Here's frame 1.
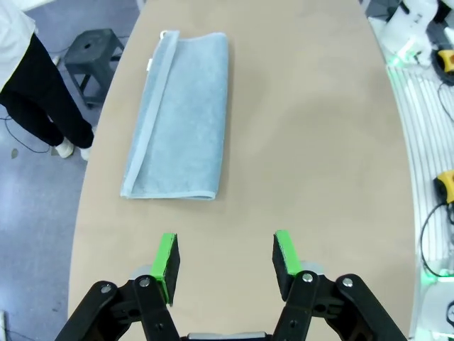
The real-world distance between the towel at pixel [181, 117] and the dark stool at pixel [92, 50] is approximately 1056 millimeters.
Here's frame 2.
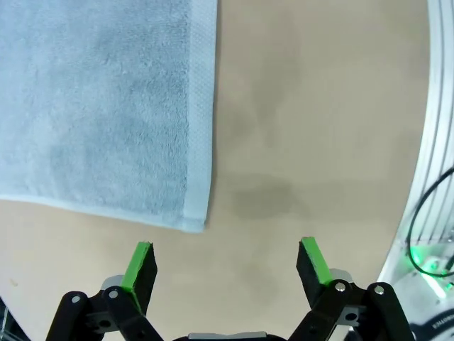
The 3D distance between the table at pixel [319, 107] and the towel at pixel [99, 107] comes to 162 millimeters.
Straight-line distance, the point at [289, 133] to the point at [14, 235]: 340 millimeters.
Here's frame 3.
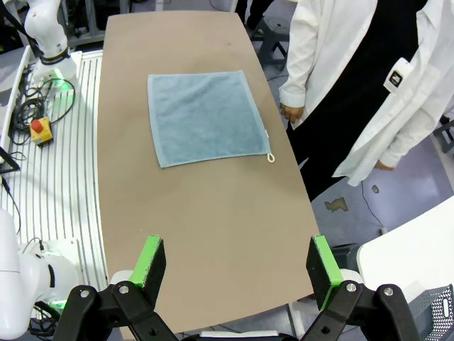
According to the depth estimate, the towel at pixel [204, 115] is 785 millimeters from the camera.
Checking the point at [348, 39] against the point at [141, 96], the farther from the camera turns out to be the point at [141, 96].
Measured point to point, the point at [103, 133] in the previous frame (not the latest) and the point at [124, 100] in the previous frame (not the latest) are 33 millimeters apart.
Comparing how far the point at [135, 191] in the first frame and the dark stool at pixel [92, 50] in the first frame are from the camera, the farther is the dark stool at pixel [92, 50] in the first frame.
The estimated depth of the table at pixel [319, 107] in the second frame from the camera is 165 millimeters.
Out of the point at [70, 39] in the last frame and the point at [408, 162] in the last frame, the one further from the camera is the point at [408, 162] in the last frame.
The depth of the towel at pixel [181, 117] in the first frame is 434 millimeters.
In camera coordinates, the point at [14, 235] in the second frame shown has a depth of 243 millimeters.
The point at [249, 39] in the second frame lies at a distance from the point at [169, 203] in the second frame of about 135 millimeters.
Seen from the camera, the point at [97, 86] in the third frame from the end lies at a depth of 1489 millimeters.
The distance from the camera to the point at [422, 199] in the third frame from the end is 528 millimeters.
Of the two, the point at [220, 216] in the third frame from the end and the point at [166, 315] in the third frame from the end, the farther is the point at [220, 216] in the third frame from the end.
